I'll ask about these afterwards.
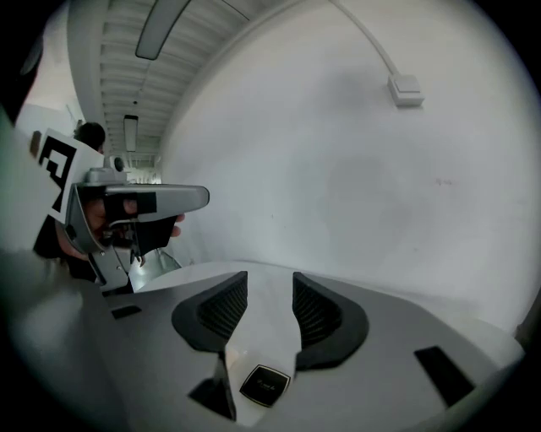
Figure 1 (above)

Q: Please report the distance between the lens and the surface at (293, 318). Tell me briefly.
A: 27.3 cm, roughly.
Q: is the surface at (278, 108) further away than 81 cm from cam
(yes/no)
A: No
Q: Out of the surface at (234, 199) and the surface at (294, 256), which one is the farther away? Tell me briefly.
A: the surface at (234, 199)
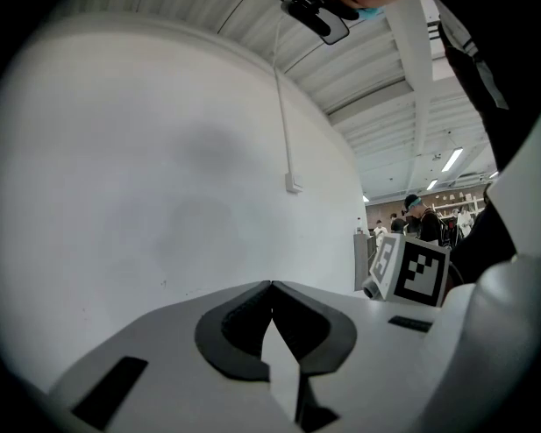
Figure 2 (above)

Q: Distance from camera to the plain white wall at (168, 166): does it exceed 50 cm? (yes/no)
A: No
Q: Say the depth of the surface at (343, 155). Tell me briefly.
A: About 144.7 cm from the camera.
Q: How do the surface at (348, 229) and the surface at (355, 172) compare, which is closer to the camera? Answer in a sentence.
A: The surface at (348, 229) sits closer.
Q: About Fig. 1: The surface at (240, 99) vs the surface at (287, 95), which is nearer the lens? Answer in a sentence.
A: The closer one is the surface at (287, 95).
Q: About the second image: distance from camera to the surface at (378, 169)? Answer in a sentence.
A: The surface at (378, 169) sits about 270.7 cm away.
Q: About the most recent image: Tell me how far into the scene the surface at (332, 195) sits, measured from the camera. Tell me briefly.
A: Maybe 97.8 cm.
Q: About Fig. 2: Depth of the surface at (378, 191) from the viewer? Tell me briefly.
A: Close to 435.1 cm.
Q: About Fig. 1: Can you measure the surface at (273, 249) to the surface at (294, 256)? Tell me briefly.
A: approx 10.4 cm
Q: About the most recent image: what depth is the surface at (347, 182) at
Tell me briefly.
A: 135.8 cm, roughly.
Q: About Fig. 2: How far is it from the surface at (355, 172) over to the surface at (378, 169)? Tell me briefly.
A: ~178.9 cm
